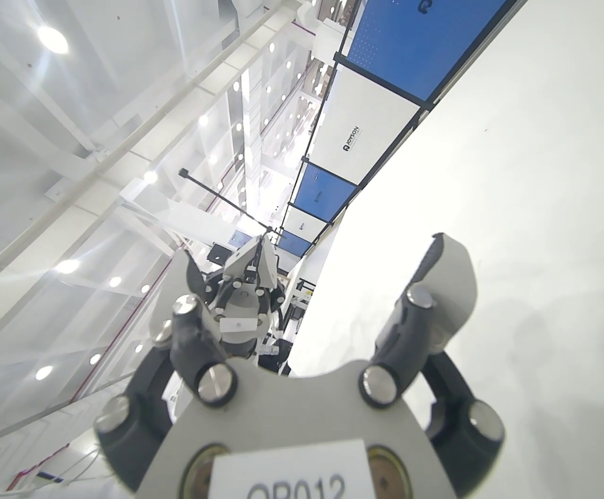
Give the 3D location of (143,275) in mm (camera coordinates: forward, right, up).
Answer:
(7485, -5784, -1330)

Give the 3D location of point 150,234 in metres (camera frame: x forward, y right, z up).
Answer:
(6.868, -5.081, 0.112)

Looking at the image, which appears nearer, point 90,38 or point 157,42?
point 90,38

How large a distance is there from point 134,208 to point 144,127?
2.273 m

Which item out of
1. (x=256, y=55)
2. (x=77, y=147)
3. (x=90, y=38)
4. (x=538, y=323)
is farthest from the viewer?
(x=256, y=55)

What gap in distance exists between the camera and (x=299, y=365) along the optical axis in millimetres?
527

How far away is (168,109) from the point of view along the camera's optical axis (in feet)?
20.330

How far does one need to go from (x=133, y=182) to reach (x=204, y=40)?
5.246 meters

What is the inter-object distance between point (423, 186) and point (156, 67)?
8.455 metres

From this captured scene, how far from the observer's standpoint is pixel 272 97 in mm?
8968

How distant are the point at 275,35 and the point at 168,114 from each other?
17.057 feet

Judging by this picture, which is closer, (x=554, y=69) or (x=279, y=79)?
(x=554, y=69)

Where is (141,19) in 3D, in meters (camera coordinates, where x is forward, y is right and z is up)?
(5.077, -4.003, 5.300)

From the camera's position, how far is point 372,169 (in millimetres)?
3066

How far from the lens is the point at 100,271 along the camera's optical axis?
19.583 ft

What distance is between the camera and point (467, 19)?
5.321 ft

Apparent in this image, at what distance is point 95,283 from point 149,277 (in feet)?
5.941

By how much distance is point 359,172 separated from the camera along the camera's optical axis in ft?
10.441

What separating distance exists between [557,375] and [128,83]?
26.936 ft

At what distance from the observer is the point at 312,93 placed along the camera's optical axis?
9100 millimetres

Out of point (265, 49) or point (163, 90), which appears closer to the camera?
point (163, 90)

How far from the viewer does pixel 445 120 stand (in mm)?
374

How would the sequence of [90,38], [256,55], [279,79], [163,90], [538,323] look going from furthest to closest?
[279,79]
[256,55]
[163,90]
[90,38]
[538,323]
